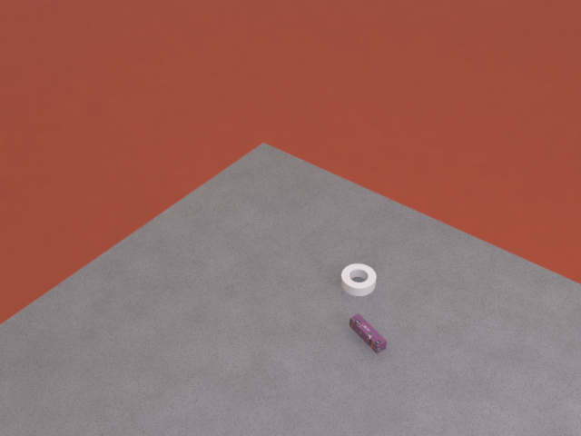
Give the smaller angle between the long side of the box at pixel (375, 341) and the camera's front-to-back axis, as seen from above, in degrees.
33°
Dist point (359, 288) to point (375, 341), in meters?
0.116 m
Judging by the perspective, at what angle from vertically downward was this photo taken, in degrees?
50°
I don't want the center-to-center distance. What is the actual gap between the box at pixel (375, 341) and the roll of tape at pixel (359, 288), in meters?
0.056 m
